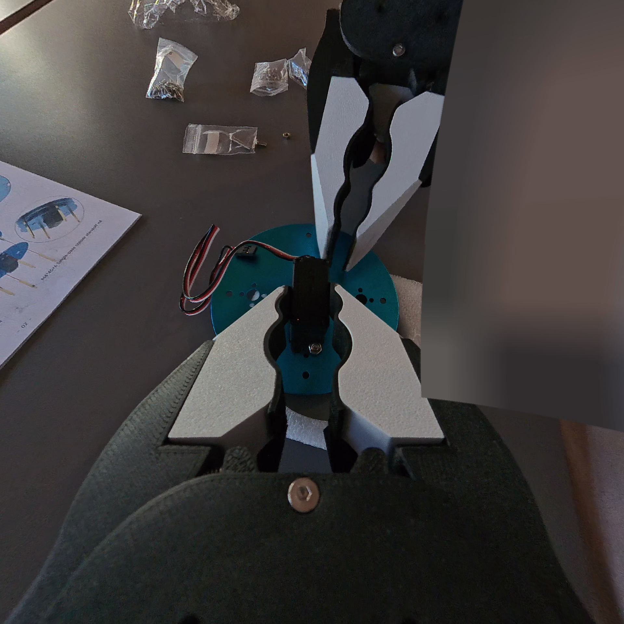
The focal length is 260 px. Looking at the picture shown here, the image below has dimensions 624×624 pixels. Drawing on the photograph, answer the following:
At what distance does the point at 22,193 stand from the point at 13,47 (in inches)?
9.36

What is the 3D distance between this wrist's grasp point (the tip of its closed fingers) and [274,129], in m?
0.20

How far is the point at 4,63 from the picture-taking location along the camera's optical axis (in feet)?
0.91

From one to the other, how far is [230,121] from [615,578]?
0.41m

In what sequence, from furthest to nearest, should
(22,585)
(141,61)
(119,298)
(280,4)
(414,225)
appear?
(280,4), (141,61), (414,225), (119,298), (22,585)

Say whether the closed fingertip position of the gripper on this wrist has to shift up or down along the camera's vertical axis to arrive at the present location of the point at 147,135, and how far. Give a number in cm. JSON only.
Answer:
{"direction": "up", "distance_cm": 15.1}

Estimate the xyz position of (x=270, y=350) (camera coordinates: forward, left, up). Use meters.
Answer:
(0.097, 0.015, -0.014)

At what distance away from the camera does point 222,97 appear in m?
0.28

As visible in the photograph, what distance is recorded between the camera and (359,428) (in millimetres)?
68

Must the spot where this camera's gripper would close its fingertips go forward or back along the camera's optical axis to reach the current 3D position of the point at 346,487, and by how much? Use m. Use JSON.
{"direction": "back", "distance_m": 0.102}

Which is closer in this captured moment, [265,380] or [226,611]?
[226,611]

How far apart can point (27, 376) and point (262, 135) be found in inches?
10.29

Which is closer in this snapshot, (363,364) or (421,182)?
(363,364)

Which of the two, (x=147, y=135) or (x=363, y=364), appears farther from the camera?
(x=147, y=135)

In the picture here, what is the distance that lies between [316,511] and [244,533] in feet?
0.04

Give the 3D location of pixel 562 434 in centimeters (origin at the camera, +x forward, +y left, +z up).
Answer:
(16.0, -15.3, -7.5)

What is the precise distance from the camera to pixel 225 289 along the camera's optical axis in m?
0.17

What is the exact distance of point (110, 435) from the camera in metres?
0.14

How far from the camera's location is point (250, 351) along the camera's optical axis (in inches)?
3.54

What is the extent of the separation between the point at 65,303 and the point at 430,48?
25.9 cm

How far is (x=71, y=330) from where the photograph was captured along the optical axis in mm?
166

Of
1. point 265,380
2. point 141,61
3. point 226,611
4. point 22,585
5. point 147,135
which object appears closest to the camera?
point 226,611

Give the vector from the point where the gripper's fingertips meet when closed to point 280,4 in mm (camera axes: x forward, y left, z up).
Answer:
(217, 44, 420)

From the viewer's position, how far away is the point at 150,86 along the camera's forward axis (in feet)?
0.87

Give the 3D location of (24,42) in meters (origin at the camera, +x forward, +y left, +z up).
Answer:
(0.295, 0.324, 0.304)

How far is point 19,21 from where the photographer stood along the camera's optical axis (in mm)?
314

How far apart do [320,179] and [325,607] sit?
16.7 cm
